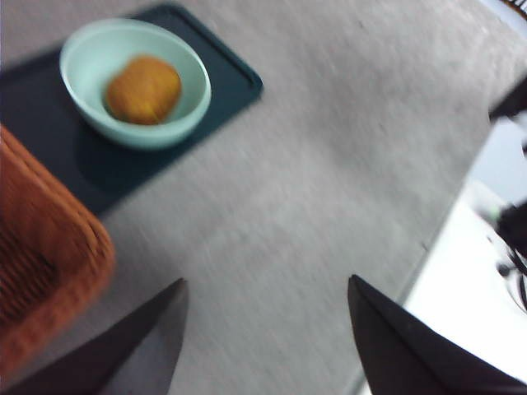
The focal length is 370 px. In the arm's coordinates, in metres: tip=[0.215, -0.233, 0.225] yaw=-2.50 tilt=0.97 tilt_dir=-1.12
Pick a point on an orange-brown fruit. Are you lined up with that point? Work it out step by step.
Orange-brown fruit: at (145, 88)
Where the gripper would land if it went straight down: (199, 377)
Error right in the image ≈ -0.079 m
Error up in the image ≈ 0.222 m
Image right, in the arm's axes = (cos(yaw), sin(yaw)) = (cos(-2.50), sin(-2.50)) = (-0.801, -0.598)
Image up, in the arm's axes = (-sin(yaw), cos(yaw)) = (0.598, -0.801)
Move = error right × image right + error up × image up = -0.079 × (-0.801, -0.598) + 0.222 × (0.598, -0.801) = (0.196, -0.131) m
New position = tip + move = (0.215, -0.233) + (0.196, -0.131) = (0.411, -0.364) m
Distance to move = √(0.196² + (-0.131)²) = 0.236 m
Lined up (within 0.02 m)? 0.236 ≥ 0.02, so no
